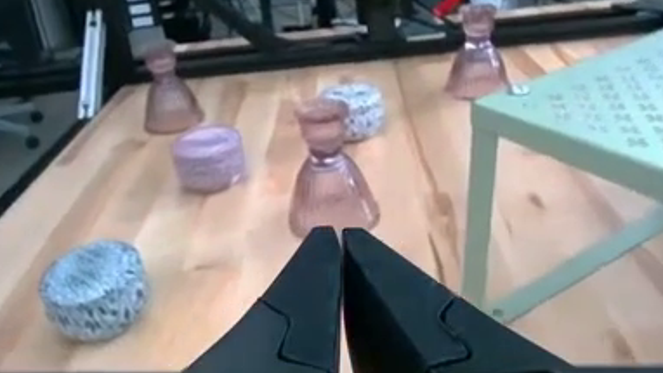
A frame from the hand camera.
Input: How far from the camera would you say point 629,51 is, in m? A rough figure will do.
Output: Maybe 0.30 m.
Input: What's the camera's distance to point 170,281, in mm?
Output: It's about 386 mm away.
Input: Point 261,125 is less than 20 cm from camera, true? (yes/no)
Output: No
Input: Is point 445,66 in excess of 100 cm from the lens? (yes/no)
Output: No
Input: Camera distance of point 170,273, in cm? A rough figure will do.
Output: It's roughly 39 cm from the lens.
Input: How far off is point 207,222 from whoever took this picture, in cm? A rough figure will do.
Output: 45 cm or so.
